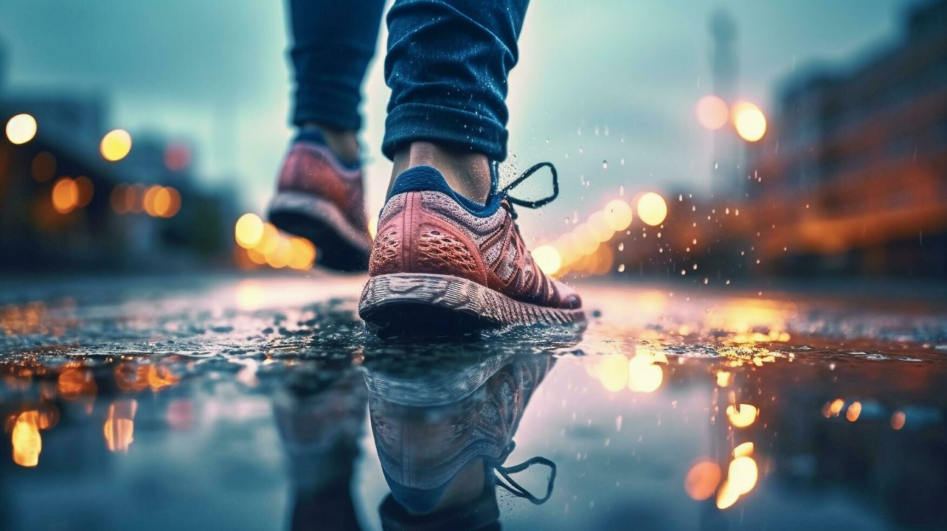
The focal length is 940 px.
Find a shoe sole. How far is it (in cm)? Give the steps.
Position in the image: (448, 305)
Endpoints: (359, 302), (584, 317)
Span in pixels = √((584 - 359)² + (317 - 302)²) = 225 px
Real span ≈ 17.4 cm
Depth = focal length × real span / span in pixels = 940 × 17.4 / 225 = 72.7 cm
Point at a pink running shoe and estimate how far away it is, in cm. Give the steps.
Position in the image: (458, 263)
Endpoints: (374, 244), (580, 300)
Span in pixels = √((580 - 374)² + (300 - 244)²) = 213 px
Real span ≈ 17.1 cm
Depth = focal length × real span / span in pixels = 940 × 17.1 / 213 = 75.5 cm
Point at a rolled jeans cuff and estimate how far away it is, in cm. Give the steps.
Position in the image: (443, 130)
Endpoints: (385, 123), (507, 136)
Span in pixels = √((507 - 385)² + (136 - 123)²) = 123 px
Real span ≈ 10.2 cm
Depth = focal length × real span / span in pixels = 940 × 10.2 / 123 = 78.0 cm
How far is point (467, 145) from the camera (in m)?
0.78
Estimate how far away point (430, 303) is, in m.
0.70
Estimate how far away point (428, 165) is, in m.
0.76
